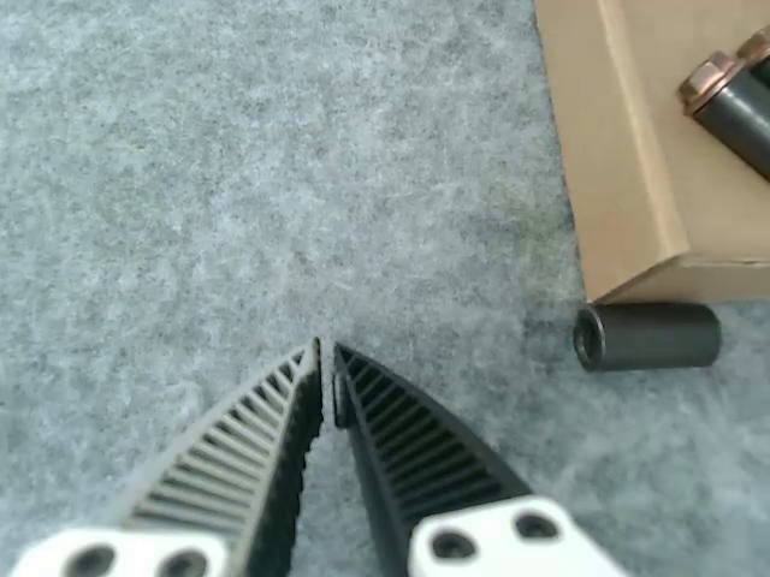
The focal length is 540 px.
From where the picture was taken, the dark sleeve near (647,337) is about 13cm away.
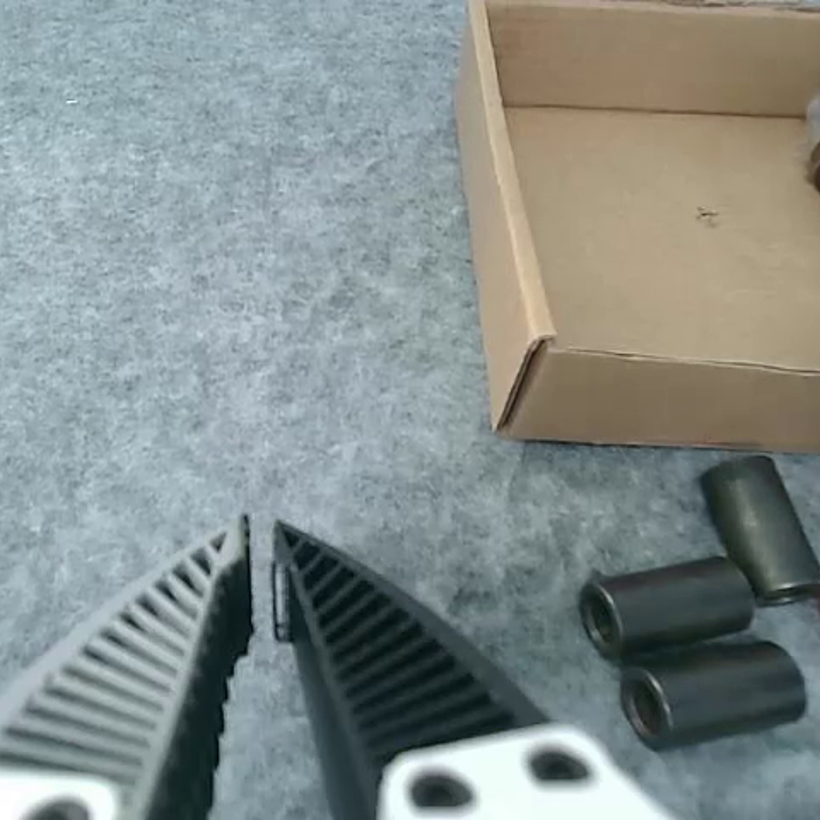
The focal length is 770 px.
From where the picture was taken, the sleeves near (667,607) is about 17cm away.
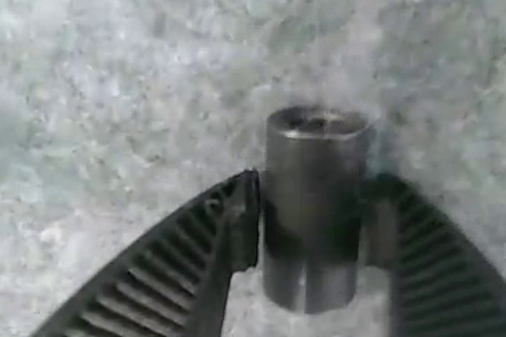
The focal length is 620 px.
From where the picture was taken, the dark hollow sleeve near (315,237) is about 11cm away.
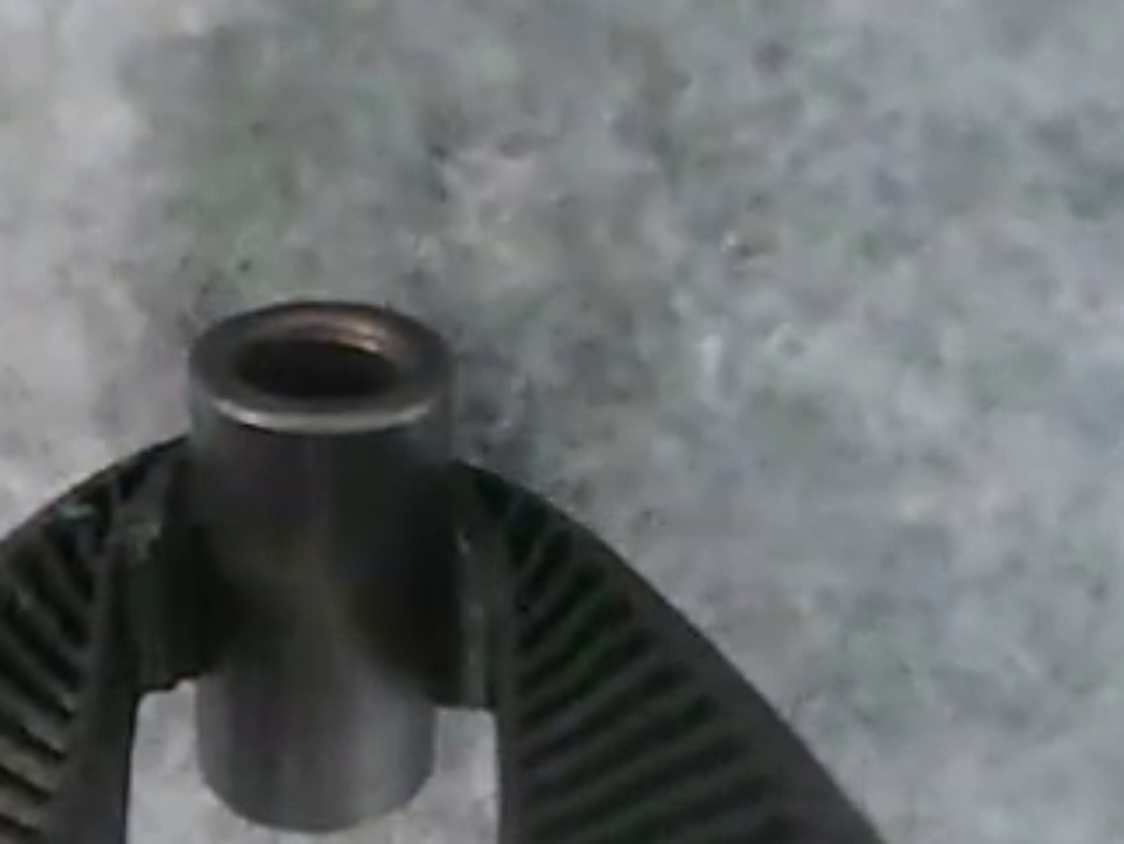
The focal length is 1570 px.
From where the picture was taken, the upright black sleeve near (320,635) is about 11cm away.
